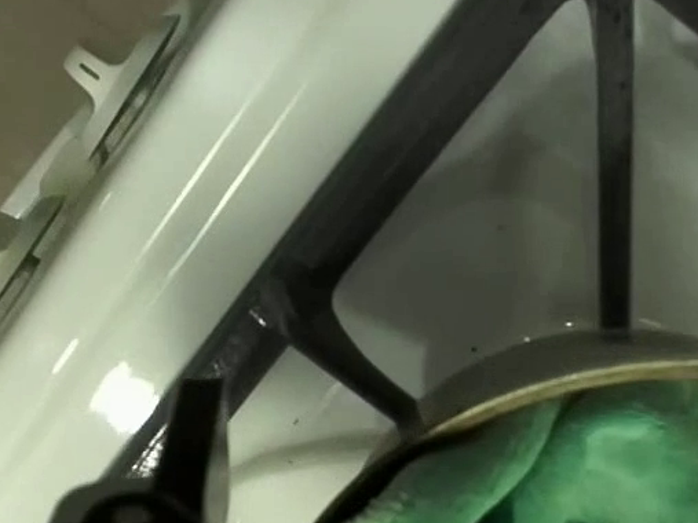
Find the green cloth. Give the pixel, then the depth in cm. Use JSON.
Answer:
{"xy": [613, 512], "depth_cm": 20.4}

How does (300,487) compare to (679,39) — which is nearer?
(679,39)

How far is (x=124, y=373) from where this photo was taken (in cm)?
28.4

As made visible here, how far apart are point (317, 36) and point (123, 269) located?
8.2cm

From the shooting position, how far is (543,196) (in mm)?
291

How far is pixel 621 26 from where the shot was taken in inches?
9.04

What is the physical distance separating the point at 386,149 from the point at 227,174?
0.138 feet

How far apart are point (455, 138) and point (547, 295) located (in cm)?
5.5

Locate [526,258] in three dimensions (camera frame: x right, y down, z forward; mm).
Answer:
(52, -1, 296)

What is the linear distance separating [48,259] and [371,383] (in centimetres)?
10.4

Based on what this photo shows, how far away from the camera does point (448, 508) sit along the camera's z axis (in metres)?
0.180

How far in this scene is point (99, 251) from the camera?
0.895 ft

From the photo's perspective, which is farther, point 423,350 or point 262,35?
point 423,350

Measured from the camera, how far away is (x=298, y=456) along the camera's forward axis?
1.036 ft

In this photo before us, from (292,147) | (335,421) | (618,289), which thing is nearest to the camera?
(618,289)

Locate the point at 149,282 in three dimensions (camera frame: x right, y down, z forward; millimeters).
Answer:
(-55, 6, 275)

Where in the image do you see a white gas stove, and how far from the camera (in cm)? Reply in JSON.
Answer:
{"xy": [252, 154], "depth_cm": 26.3}

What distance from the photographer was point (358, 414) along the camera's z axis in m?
0.311

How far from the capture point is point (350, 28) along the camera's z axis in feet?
0.830
